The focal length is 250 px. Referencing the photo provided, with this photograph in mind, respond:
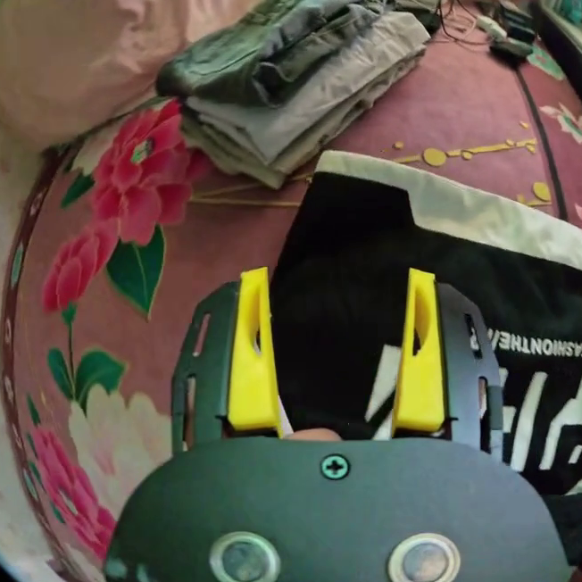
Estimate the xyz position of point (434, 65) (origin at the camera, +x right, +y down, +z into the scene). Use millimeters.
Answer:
(243, -416, 293)

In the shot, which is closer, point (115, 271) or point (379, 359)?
point (379, 359)

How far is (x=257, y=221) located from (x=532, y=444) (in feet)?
1.441

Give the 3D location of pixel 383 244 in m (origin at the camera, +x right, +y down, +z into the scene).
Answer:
(0.098, -0.050, 0.254)

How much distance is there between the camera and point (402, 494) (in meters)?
0.039

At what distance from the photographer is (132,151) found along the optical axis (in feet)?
1.604

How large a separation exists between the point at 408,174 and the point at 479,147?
0.545 feet

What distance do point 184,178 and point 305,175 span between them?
0.228m

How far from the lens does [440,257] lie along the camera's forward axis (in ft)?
0.766

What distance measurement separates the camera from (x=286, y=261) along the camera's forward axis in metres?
0.279

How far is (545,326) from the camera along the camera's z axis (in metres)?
0.177

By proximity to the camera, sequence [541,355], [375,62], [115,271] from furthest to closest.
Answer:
[115,271], [375,62], [541,355]

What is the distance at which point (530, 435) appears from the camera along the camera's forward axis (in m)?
0.164

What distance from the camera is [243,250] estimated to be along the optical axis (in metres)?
0.332

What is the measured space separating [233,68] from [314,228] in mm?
203

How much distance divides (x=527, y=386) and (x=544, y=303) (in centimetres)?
9.6

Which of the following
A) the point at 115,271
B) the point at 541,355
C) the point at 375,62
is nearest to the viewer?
the point at 541,355

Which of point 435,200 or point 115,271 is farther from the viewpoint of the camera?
point 115,271

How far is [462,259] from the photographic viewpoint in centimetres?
22.5

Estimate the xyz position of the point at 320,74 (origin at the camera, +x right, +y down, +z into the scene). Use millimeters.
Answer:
(24, -260, 234)

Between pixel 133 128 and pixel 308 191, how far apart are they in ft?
1.961

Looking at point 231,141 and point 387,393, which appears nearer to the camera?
point 387,393

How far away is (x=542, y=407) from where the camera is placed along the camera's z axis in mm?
165
